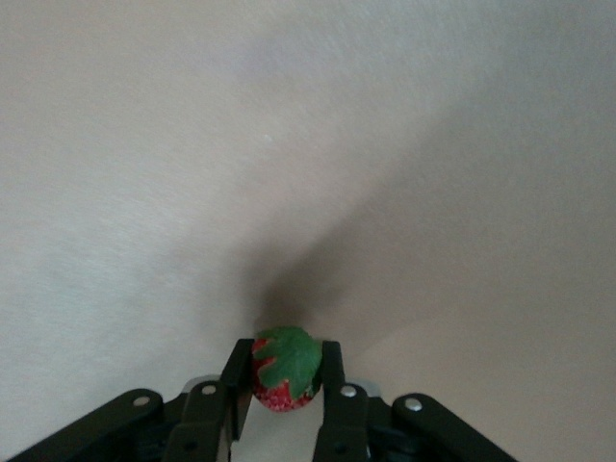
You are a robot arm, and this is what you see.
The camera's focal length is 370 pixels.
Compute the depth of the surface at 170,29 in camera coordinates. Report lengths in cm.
It's about 13.4 cm away.

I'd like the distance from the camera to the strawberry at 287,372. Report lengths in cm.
13.1 cm from the camera.

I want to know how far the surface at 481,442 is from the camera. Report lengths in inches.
It's about 3.7 in away.

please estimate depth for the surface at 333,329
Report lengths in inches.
I'd estimate 6.4 in.

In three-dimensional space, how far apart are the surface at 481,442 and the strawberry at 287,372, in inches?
I get 2.5 in.

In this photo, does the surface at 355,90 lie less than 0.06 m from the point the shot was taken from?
No.

